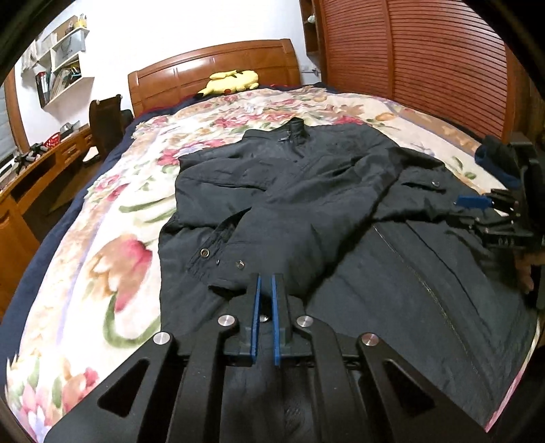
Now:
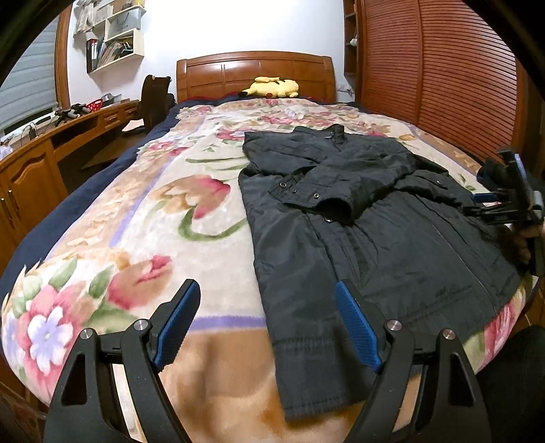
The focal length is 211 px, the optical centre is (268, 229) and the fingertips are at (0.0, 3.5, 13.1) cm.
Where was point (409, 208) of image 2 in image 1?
[394, 257]
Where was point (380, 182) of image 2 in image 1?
[348, 217]
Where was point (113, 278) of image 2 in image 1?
[63, 390]
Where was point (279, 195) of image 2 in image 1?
[199, 272]
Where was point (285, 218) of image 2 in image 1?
[206, 314]
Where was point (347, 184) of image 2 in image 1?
[287, 244]
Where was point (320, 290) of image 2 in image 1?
out of view
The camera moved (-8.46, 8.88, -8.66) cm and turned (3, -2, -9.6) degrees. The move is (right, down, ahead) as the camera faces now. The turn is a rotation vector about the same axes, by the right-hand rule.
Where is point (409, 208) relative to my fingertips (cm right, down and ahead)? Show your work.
In image 1: (394, 257)
Lens distortion: too large to triangulate
Estimated depth ≈ 26.0 cm
Right of the camera ≈ 21.0 cm
Down from the camera ≈ -3.2 cm
From the fingertips = (right, down, depth) − fingertips = (21.0, -3.2, 26.0) − (0.0, 3.5, 13.1) = (21.0, -6.7, 12.9) cm
Between the fingers? no
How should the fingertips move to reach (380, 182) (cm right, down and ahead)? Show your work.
In image 1: (348, 217)
Lens distortion: too large to triangulate
Estimated depth ≈ 28.3 cm
Right of the camera ≈ 17.1 cm
Down from the camera ≈ -7.3 cm
From the fingertips = (right, down, depth) − fingertips = (17.1, -7.3, 28.3) − (0.0, 3.5, 13.1) = (17.1, -10.8, 15.2) cm
Between the fingers? no
